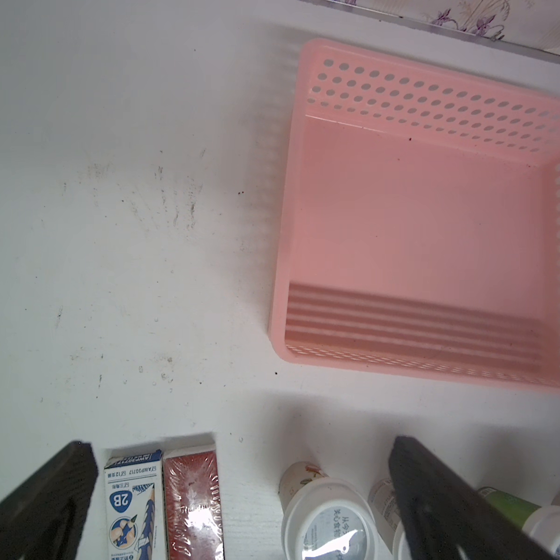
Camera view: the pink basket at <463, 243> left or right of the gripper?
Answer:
right
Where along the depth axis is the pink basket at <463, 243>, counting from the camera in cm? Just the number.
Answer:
35.0
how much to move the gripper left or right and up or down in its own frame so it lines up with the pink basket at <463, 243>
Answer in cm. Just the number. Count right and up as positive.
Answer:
24.4, -4.0
